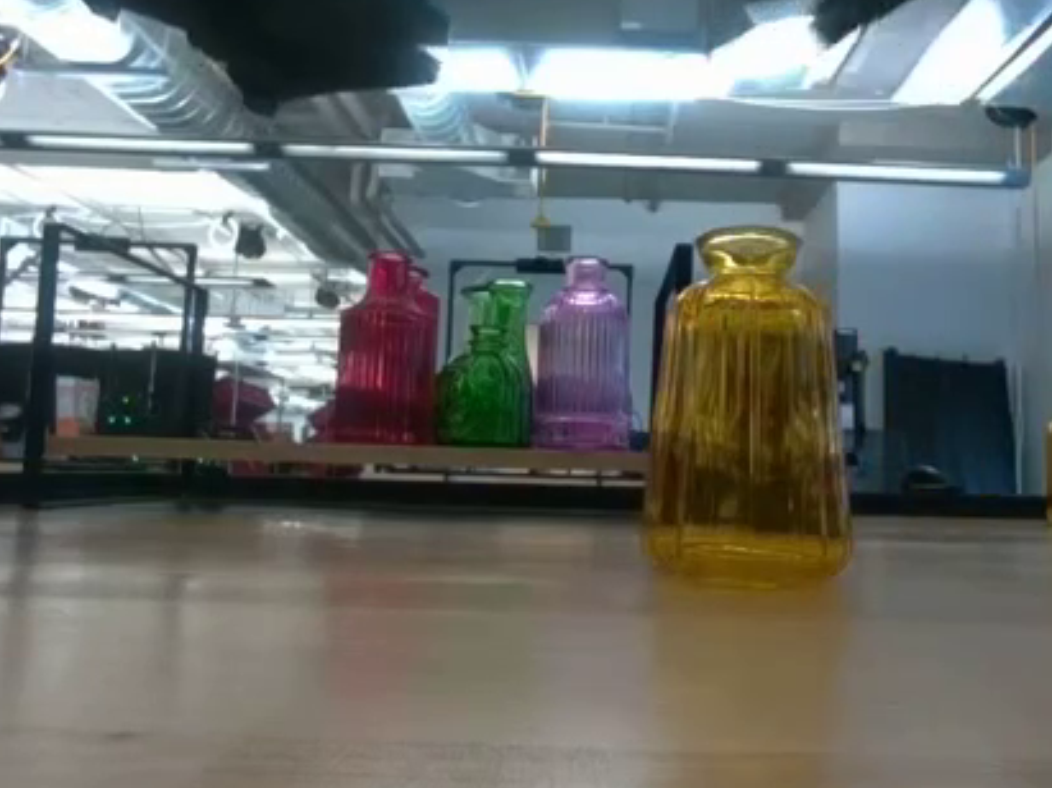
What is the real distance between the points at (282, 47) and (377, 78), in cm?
4.6
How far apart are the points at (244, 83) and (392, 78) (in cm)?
7.7
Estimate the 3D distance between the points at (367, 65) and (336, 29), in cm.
5.6
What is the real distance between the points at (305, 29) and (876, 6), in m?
0.222
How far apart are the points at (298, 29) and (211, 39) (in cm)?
5.7
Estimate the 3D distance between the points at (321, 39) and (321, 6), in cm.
6.6
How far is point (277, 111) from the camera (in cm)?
42.5
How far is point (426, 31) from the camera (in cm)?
34.9
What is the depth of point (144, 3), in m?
0.339
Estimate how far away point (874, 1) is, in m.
0.237
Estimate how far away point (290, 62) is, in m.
0.385
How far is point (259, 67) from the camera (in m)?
0.395
